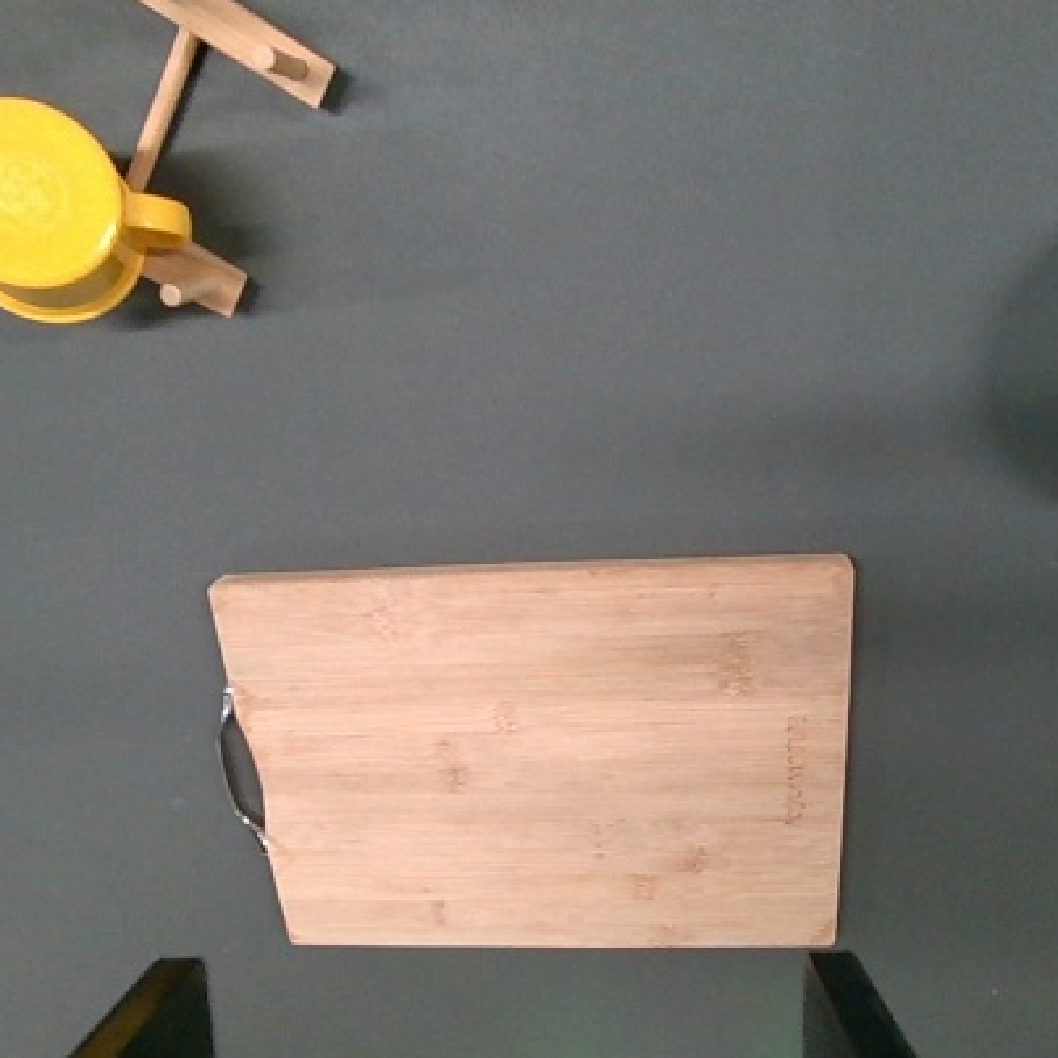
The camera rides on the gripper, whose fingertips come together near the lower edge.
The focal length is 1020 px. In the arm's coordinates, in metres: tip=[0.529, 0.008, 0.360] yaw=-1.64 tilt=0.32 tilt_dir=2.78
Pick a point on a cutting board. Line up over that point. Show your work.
Cutting board: at (510, 754)
Spot straight below the gripper: (622, 478)
Gap right in the image ≈ -0.060 m
Gap up in the image ≈ -0.150 m
Image right, in the arm's axes = (cos(yaw), sin(yaw)) = (cos(-1.64), sin(-1.64)) = (-0.069, -0.998)
Image up, in the arm's axes = (-sin(yaw), cos(yaw)) = (0.998, -0.069)
Move = gap right × image right + gap up × image up = -0.060 × (-0.069, -0.998) + (-0.150) × (0.998, -0.069) = (-0.146, 0.070) m
Goal = tip + move = (0.529, 0.008) + (-0.146, 0.070) = (0.383, 0.078) m
Distance to move = √((-0.146)² + 0.070²) = 0.162 m
Lined up before the move (within 0.02 m)? 0.162 ≥ 0.02, so no
